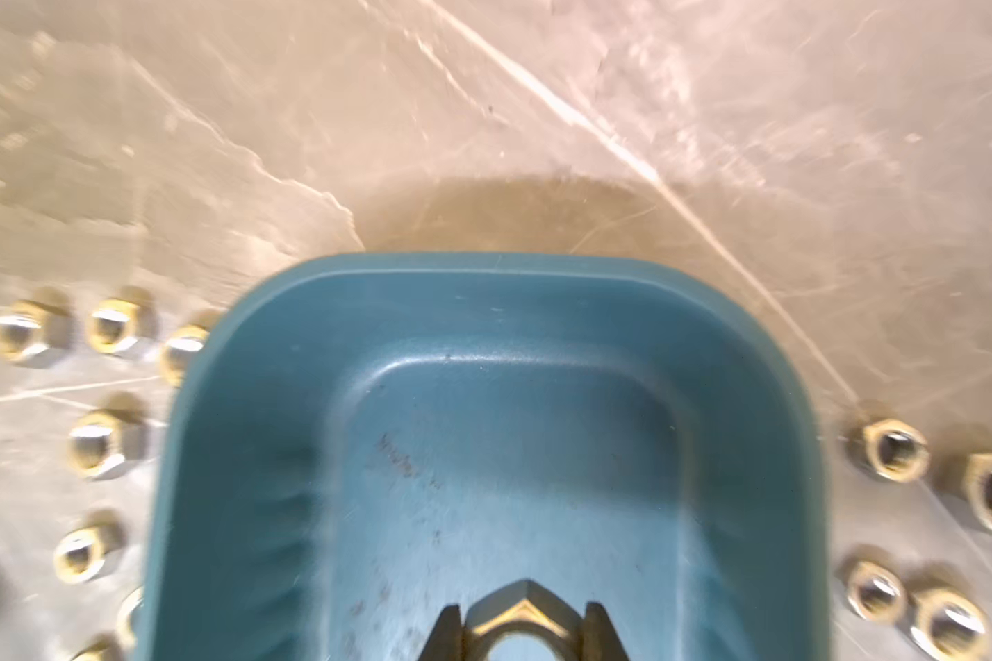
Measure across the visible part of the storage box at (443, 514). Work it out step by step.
True size ~ 16.4 cm
Endpoints: (153, 514), (824, 514)
Apparent size = 824 - 153 = 671 px
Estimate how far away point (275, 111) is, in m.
0.210
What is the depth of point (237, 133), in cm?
21.0
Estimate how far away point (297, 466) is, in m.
0.171
